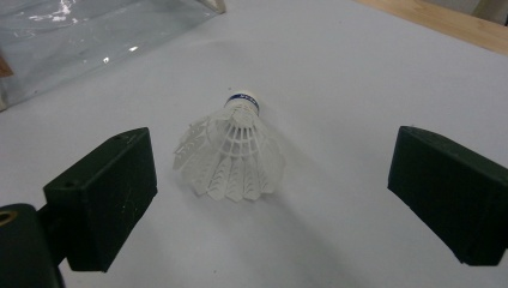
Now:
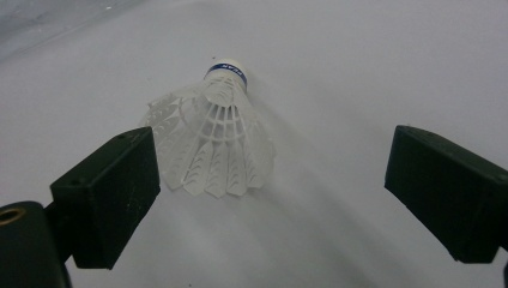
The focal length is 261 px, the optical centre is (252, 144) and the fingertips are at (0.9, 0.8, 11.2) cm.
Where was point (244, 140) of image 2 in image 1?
[257, 156]
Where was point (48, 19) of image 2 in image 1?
[89, 55]
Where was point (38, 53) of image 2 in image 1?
[81, 83]
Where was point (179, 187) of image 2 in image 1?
[204, 193]
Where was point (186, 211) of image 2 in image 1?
[210, 213]
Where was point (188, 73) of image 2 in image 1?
[209, 101]
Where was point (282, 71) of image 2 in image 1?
[289, 101]
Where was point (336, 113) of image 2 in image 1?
[335, 135]
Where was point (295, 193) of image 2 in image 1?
[301, 199]
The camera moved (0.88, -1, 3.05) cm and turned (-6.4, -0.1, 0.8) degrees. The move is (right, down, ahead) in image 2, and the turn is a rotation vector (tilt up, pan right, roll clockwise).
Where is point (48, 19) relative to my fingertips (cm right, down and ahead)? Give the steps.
In image 1: (89, 55)
Lens distortion: small
With the camera's turn undone = (89, 55) rotated by (6.4, 0.1, -0.8) degrees = (81, 24)
Shift in x = 81 - 48 = 33 px
Pixels from centre = 81 - 252 = -171 px
Depth = (focal length * move right - pixels from centre * move ahead) / shift = (261 * 0.88 - (-171) * 3.05) / 33 = (229.68 - (-521.55)) / 33 = 751.23 / 33 = 22.8 cm
Right of the camera: about -18.1 cm
Down from the camera: about -11.0 cm
From the fingertips = (right, down, depth) - fingertips = (-18.1, -11.0, 22.8) - (0.9, 0.8, 11.2) = (-19.0, -11.8, 11.6) cm
Is that point where the fingertips would close? no
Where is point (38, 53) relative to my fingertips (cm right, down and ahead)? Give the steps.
In image 1: (81, 83)
Lens distortion: small
With the camera's turn undone = (81, 83) rotated by (6.4, 0.1, -0.8) degrees = (75, 54)
Shift in x = 75 - 38 = 37 px
Pixels from centre = 75 - 252 = -177 px
Depth = (focal length * move right - pixels from centre * move ahead) / shift = (261 * 0.88 - (-177) * 3.05) / 37 = (229.68 - (-539.85)) / 37 = 769.53 / 37 = 20.8 cm
Right of the camera: about -17.2 cm
Down from the camera: about -7.4 cm
From the fingertips = (right, down, depth) - fingertips = (-17.2, -7.4, 20.8) - (0.9, 0.8, 11.2) = (-18.1, -8.2, 9.6) cm
Is that point where the fingertips would close? no
